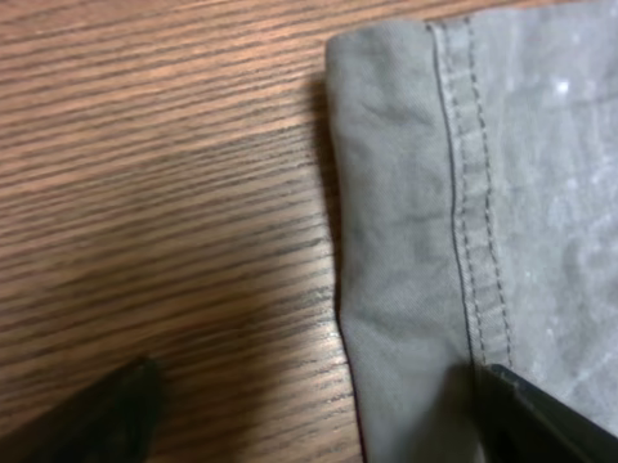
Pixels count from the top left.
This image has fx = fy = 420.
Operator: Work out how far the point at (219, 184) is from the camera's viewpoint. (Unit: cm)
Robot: 10.8
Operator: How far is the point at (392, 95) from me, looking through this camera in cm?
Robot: 9.1
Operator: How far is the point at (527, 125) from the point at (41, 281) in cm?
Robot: 12.3
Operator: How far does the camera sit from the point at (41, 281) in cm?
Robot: 10.3
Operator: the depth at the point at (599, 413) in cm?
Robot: 10.1
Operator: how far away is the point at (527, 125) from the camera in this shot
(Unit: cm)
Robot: 9.9
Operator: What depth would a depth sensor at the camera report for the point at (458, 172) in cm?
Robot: 9.4
